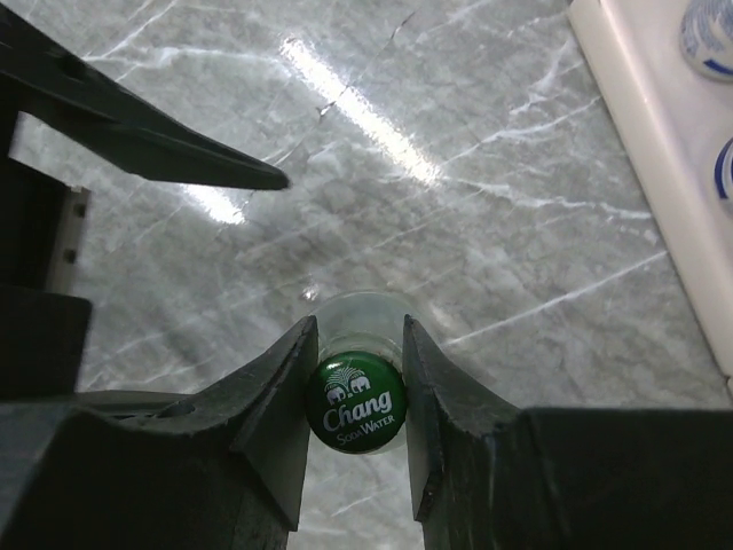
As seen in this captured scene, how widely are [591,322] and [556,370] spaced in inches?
1.41

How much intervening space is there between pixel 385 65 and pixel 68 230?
0.201 m

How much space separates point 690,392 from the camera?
261mm

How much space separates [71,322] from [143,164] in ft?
0.230

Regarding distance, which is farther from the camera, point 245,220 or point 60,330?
point 245,220

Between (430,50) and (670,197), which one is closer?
(670,197)

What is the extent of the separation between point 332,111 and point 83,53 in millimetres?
192

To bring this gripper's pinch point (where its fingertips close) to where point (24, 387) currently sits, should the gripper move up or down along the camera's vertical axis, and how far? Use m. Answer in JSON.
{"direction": "down", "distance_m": 0.023}

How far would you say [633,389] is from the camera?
266mm

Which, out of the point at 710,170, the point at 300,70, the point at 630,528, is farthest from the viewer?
the point at 300,70

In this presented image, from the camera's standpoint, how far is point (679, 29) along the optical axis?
0.230 m

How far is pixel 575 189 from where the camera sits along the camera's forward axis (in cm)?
26.7

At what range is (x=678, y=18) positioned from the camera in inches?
9.09

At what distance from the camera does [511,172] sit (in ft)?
0.896

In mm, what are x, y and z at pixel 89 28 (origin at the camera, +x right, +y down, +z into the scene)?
(-204, -174, 318)

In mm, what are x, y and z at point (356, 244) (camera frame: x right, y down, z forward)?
(-12, -18, 291)

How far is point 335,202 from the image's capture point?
29.2 cm

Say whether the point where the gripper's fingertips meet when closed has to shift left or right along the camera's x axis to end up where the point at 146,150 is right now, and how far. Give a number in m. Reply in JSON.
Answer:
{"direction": "left", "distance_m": 0.080}

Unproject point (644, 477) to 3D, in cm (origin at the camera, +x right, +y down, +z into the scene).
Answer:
(1.9, 1.5, 3.2)

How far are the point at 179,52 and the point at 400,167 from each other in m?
0.175

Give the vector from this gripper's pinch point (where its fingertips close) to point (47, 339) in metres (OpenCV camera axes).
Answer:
(-0.119, 0.007, 0.020)

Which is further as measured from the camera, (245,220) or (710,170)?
(245,220)

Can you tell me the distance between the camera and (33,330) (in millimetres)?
164

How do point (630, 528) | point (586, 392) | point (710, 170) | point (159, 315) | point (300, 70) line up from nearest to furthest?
point (630, 528) → point (710, 170) → point (586, 392) → point (300, 70) → point (159, 315)

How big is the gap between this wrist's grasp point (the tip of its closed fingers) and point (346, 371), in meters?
0.043

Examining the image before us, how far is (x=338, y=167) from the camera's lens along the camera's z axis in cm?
29.1
